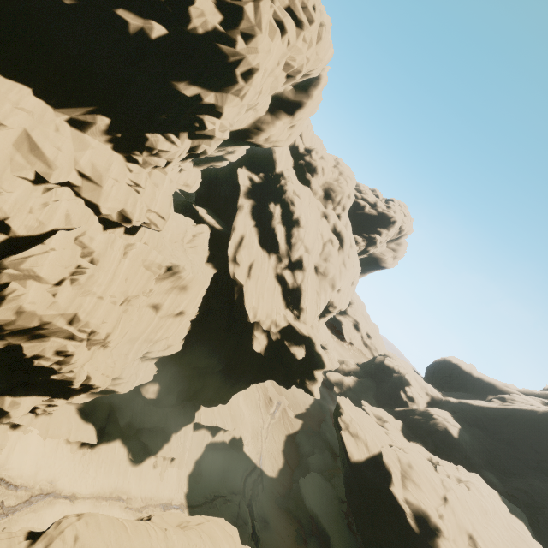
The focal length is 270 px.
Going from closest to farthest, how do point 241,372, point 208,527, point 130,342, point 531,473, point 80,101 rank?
point 80,101 → point 208,527 → point 130,342 → point 241,372 → point 531,473

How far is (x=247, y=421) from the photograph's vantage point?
49.7 m

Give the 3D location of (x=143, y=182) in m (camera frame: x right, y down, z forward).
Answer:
(-8.25, -5.76, 17.31)

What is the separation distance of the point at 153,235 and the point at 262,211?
18.8 m

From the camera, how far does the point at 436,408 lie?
6550 centimetres

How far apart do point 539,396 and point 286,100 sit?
89.2 metres

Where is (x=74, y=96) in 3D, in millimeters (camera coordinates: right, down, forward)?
(-10803, -9600, 14805)

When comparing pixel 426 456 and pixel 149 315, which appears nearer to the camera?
pixel 149 315

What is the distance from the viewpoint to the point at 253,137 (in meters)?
23.5

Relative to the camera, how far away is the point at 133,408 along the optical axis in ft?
98.6

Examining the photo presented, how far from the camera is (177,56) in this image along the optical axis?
1458cm

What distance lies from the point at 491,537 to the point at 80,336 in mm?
48601

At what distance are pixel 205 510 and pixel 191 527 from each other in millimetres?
18973

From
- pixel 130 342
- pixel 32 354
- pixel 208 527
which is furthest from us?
pixel 130 342

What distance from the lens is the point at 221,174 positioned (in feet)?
135

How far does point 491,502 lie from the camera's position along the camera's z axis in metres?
38.1

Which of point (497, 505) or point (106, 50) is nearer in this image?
point (106, 50)

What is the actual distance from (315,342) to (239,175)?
24559 millimetres

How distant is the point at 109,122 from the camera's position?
618 inches

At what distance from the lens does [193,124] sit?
1709 centimetres

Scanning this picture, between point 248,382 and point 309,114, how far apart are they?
30.3m

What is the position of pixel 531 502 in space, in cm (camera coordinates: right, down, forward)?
(4167, 3696, 4438)

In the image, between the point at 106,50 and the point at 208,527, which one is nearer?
the point at 106,50
